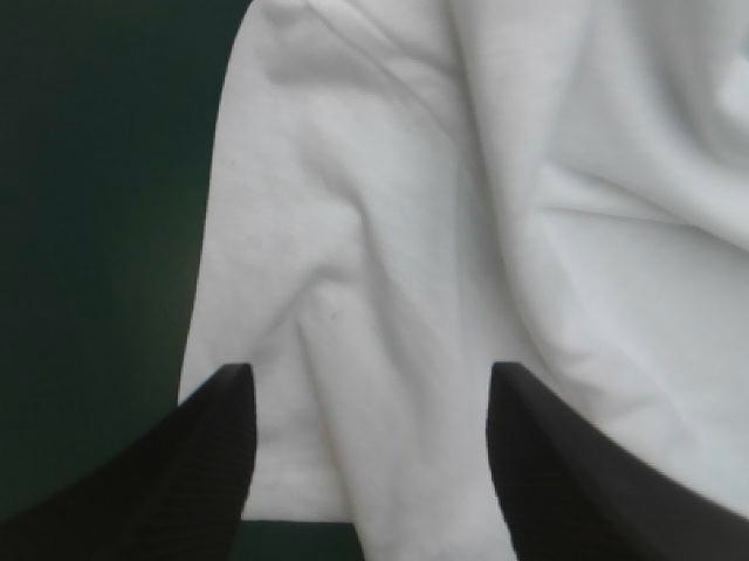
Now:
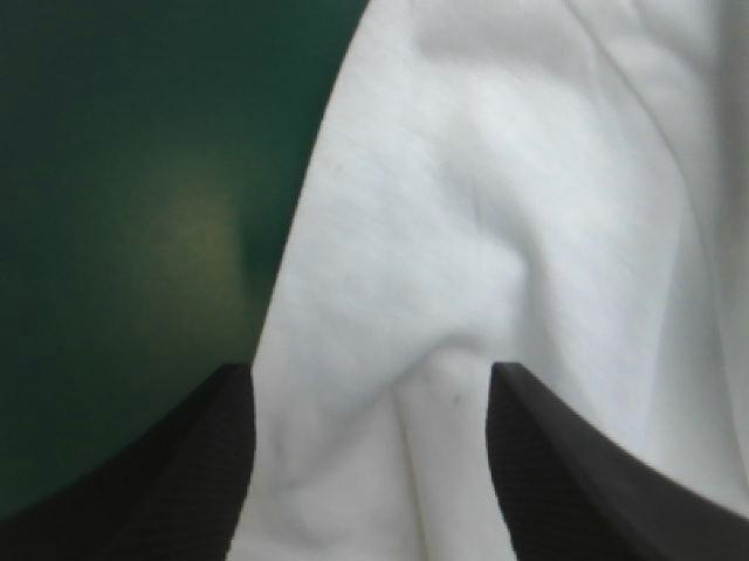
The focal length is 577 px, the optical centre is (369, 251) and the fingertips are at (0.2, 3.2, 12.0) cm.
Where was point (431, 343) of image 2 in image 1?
[309, 275]
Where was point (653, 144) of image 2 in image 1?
[431, 125]
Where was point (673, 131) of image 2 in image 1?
[441, 115]
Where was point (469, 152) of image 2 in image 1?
[315, 143]
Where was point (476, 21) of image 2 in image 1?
[299, 59]
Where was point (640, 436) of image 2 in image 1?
[453, 322]
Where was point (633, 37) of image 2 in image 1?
[401, 58]
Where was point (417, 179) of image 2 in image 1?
[285, 165]
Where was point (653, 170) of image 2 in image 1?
[433, 142]
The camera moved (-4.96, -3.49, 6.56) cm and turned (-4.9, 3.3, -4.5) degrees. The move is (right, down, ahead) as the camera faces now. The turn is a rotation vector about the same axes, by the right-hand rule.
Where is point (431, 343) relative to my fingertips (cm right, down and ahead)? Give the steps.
Match in image 1: (309, 275)
Lens distortion: small
With the camera's turn undone = (309, 275) rotated by (4.9, -3.3, 4.5) degrees = (275, 220)
Parallax in x = 275 - 431 = -156 px
Pixels from centre = 275 - 369 = -94 px
Depth = (focal length · move right - pixels from centre · move ahead) / parallax = (577 · (-4.96) - (-94) · 6.56) / (-156) = (-2861.92 - (-616.64)) / (-156) = -2245.28 / (-156) = 14.4 cm
Right of the camera = (x - centre x) · depth / focal length = (431 - 369) · 14.4 / 577 = 1.5 cm
Down from the camera = (y - centre y) · depth / focal length = (343 - 251) · 14.4 / 577 = 2.3 cm
From the fingertips = (right, down, depth) - fingertips = (1.5, 2.3, 14.4) - (0.2, 3.2, 12.0) = (1.3, -0.9, 2.4) cm
Between the fingers? no
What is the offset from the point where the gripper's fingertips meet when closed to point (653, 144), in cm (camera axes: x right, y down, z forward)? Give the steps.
Match in image 1: (431, 125)
Lens distortion: small
With the camera's turn undone = (431, 125) rotated by (4.9, -3.3, 4.5) degrees = (410, 77)
Parallax in x = 410 - 653 = -243 px
Pixels from centre = 410 - 369 = 41 px
Depth = (focal length · move right - pixels from centre · move ahead) / parallax = (577 · (-4.96) - 41 · 6.56) / (-243) = (-2861.92 - 268.96) / (-243) = -3130.88 / (-243) = 12.9 cm
Right of the camera = (x - centre x) · depth / focal length = (653 - 369) · 12.9 / 577 = 6.3 cm
Down from the camera = (y - centre y) · depth / focal length = (144 - 251) · 12.9 / 577 = -2.4 cm
From the fingertips = (right, down, depth) - fingertips = (6.3, -2.4, 12.9) - (0.2, 3.2, 12.0) = (6.1, -5.6, 0.9) cm
Between the fingers? no
